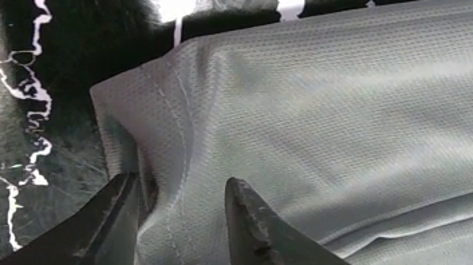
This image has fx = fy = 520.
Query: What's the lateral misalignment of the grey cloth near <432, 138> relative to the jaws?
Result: 8.6 centimetres right
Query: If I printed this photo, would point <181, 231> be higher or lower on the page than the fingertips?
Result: lower
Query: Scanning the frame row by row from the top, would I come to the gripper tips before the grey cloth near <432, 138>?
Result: no
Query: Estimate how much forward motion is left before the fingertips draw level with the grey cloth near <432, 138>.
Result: 3.0 centimetres
